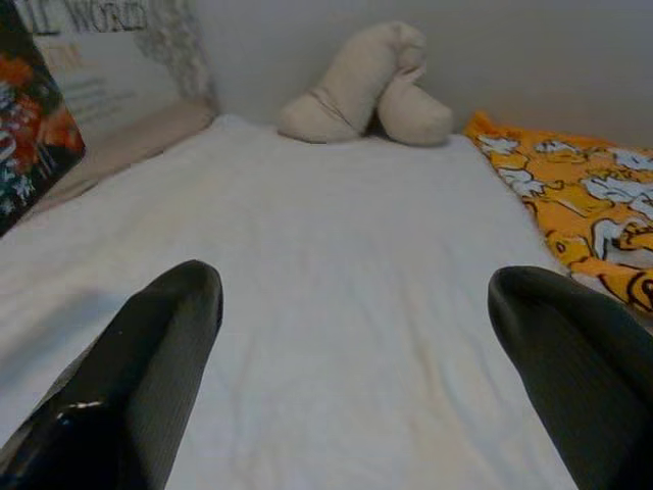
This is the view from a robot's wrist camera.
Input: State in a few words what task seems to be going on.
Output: Possibly handling items on a bed
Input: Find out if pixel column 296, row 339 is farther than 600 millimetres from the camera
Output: No.
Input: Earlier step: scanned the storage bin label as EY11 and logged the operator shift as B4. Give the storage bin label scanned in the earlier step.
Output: EY11
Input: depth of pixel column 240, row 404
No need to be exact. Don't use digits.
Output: Three hundred fifty-two millimetres.
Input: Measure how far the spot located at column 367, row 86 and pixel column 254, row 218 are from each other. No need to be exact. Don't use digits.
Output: Five hundred eighty-two millimetres.
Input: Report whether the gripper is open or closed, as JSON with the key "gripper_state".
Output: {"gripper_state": "open"}
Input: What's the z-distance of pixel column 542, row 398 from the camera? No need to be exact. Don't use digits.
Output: Eighty-two millimetres.
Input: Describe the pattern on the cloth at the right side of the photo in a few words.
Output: White and yellow cartoon animals on orange
